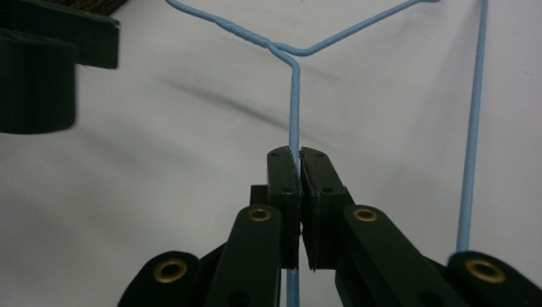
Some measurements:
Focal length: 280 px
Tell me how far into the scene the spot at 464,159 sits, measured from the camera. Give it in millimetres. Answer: approximately 169mm
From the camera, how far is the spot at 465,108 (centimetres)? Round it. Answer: approximately 19cm
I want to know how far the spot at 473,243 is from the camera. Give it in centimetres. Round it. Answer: approximately 15cm
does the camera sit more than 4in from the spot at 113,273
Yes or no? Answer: yes
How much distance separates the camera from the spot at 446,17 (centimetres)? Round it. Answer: approximately 23cm
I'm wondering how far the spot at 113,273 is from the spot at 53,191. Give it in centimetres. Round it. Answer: approximately 8cm
